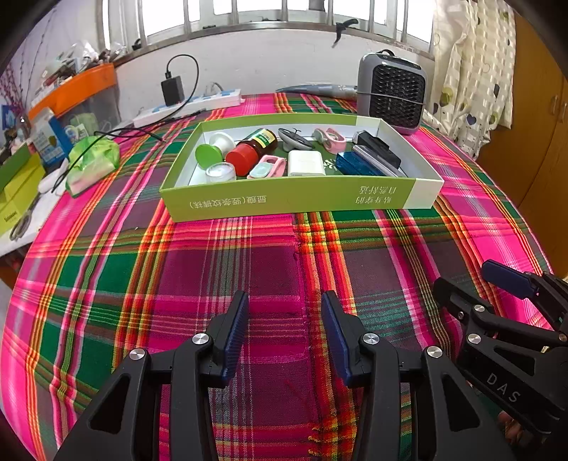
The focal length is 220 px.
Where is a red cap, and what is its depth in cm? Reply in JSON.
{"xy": [243, 157], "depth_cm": 18.4}
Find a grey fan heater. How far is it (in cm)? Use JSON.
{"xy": [391, 85], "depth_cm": 23.3}
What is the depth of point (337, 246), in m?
0.15
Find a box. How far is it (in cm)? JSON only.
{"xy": [190, 200], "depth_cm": 15.1}
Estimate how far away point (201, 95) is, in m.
0.39
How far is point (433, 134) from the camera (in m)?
0.33
